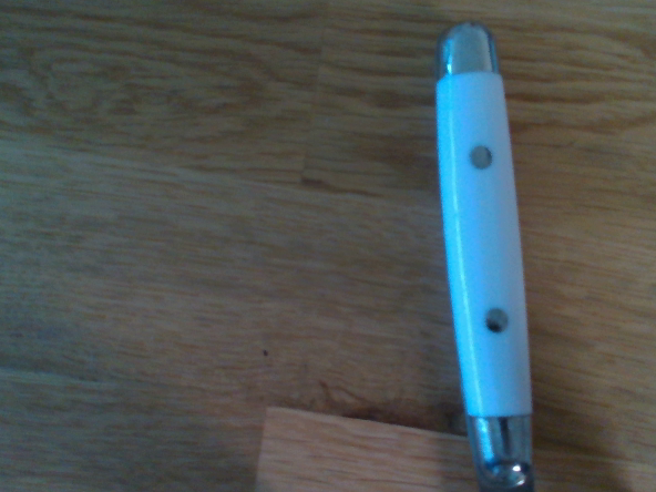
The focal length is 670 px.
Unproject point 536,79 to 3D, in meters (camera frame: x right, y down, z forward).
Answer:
(0.050, -0.040, 0.160)

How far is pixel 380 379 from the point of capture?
0.497 feet

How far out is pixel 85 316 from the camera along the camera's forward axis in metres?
0.152

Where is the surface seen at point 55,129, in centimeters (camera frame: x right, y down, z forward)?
(-6.3, -2.7, 15.7)

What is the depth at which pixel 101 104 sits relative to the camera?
0.157 metres

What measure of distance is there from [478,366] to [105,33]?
0.114 m

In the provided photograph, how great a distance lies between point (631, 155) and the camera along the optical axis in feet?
0.520

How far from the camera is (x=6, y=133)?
0.156 metres

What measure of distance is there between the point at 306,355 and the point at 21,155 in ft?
0.263

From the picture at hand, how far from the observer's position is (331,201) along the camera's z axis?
156mm

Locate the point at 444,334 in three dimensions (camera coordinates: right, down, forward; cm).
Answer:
(2.6, 2.0, 15.3)

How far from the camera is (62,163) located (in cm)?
15.6

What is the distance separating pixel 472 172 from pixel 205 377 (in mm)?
74

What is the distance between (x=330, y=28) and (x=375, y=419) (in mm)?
92

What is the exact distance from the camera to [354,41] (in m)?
0.160

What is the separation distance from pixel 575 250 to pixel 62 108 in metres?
0.123

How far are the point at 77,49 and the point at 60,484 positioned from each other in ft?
0.324

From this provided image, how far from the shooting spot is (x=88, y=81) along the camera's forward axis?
0.518 feet
